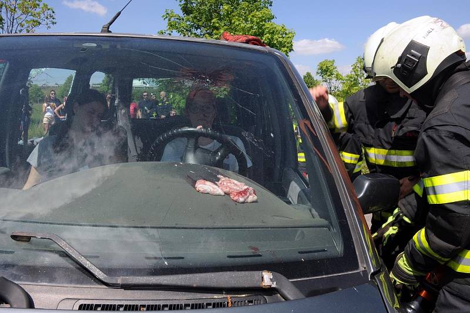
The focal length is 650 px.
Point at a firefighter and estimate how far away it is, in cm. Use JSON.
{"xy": [379, 125], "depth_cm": 279.1}
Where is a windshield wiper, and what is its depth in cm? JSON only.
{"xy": [181, 278], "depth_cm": 154.9}
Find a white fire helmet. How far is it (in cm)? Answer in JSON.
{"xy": [418, 52], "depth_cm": 225.7}
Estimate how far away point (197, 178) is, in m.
1.867
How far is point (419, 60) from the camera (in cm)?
224.2
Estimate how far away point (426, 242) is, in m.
2.122
